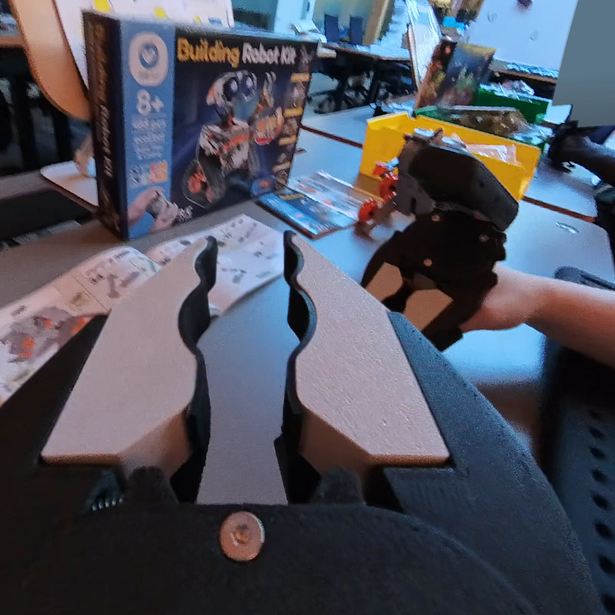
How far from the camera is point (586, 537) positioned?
0.266m

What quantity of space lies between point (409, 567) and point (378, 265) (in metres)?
0.293

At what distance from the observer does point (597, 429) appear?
13.36 inches

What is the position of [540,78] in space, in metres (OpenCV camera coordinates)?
(1.893, -1.964, 3.323)

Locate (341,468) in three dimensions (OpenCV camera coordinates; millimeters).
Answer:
(5, 27, 71)

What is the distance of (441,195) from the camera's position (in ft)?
0.887

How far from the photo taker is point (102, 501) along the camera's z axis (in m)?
0.060

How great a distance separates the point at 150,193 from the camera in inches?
15.87

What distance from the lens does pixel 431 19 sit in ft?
4.626

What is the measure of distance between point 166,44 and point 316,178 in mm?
410

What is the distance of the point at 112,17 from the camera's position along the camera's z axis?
0.275 metres

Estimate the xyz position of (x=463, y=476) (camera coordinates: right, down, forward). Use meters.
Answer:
(0.023, 0.026, 0.068)

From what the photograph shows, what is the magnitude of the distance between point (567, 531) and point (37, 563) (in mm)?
72

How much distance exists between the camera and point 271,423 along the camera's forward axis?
0.943ft

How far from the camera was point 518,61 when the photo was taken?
3420mm
